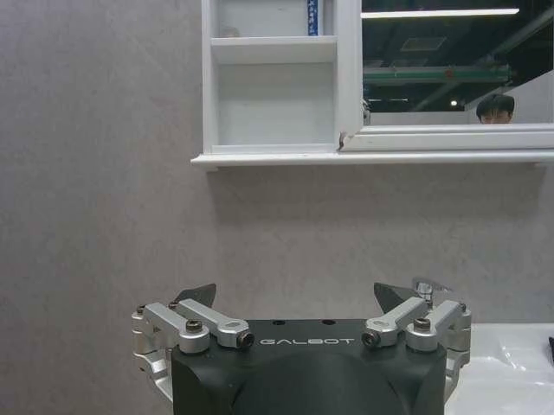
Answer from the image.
Query: Find the distance between the spot at pixel (403, 52) and the camera.
(A) 8 cm (B) 34 cm (C) 17 cm (D) 68 cm
Result: D
Query: the spot at pixel (441, 154) vs the spot at pixel (60, 140), which is further away
(A) the spot at pixel (60, 140) (B) the spot at pixel (441, 154)
Result: A
Query: Estimate how far the spot at pixel (115, 333) lies from the spot at pixel (76, 207) in the physical scene.
(A) 56 cm (B) 104 cm (C) 30 cm
Result: C
